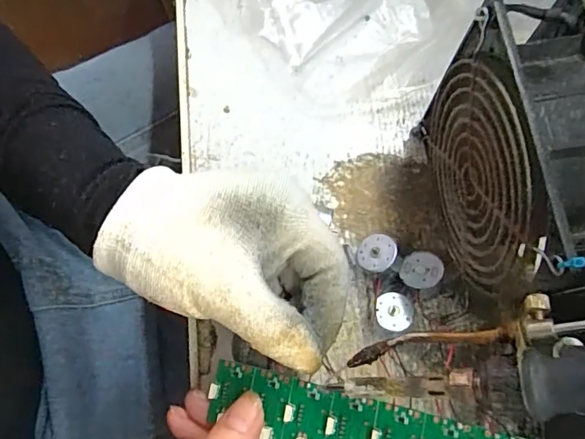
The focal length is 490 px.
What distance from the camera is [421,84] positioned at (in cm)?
32.7

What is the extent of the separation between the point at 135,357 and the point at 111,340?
0.024 m

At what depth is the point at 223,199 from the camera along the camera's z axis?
0.701 feet

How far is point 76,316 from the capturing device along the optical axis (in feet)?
1.272

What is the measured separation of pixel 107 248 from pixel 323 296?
0.098 meters

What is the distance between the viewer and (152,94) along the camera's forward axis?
0.415m

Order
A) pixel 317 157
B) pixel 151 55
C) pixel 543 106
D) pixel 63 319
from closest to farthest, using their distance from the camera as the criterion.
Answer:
pixel 543 106 → pixel 317 157 → pixel 63 319 → pixel 151 55

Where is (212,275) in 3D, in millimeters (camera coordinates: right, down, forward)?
(-34, 24, 206)

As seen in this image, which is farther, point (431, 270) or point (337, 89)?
point (337, 89)

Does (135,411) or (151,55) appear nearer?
(135,411)

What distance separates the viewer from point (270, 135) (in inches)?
12.49

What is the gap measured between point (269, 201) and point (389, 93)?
148 mm

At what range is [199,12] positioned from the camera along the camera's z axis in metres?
0.337

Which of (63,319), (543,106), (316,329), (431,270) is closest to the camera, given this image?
(543,106)

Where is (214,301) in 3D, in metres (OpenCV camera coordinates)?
(-0.033, 0.034, 0.205)

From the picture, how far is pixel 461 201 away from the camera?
26.0 cm

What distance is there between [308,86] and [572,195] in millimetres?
178

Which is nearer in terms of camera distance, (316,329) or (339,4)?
(316,329)

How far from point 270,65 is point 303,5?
0.042 meters

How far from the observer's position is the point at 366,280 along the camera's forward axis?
296 millimetres

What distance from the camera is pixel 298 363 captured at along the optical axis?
215 millimetres

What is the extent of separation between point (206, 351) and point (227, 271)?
0.320ft

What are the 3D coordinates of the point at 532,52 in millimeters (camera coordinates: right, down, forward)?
(98, -68, 207)
